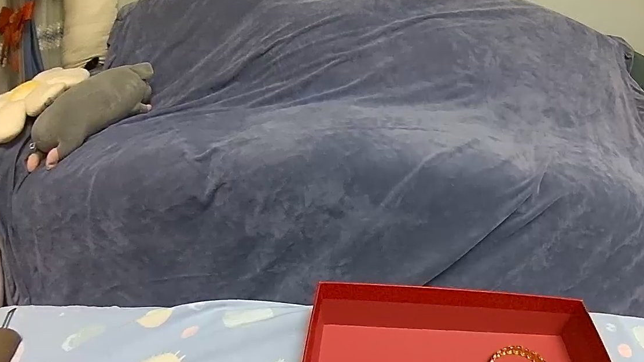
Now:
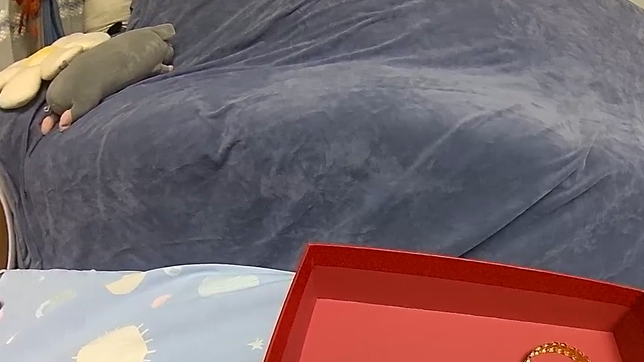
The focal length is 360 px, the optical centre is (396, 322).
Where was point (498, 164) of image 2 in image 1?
[460, 196]
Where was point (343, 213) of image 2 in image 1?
[322, 247]
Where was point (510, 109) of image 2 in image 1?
[469, 144]
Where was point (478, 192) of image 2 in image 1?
[442, 223]
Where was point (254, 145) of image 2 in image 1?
[238, 187]
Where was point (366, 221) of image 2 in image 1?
[343, 254]
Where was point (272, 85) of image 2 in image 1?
[251, 129]
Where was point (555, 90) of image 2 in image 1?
[510, 120]
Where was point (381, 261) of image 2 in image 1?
[375, 293]
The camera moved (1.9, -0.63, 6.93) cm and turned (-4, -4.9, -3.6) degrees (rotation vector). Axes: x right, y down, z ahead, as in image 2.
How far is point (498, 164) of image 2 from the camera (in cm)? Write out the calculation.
Match in image 1: (460, 196)
Lens distortion: too large to triangulate
Depth by eye ≈ 58.6 cm
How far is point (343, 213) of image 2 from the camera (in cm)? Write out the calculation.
Match in image 1: (322, 247)
Lens distortion: small
With the camera's turn undone = (322, 247) rotated by (4, 4.9, 3.6) degrees = (358, 218)
Disparity in x = 358 − 343 = 15 px
Pixels from centre = 358 − 396 = -38 px
Depth = (focal length × move right − pixels from centre × move ahead) / disparity = (360 × 1.9 − (-38) × 6.93) / 15 = (684 − (-263.34)) / 15 = 947.34 / 15 = 63.2 cm
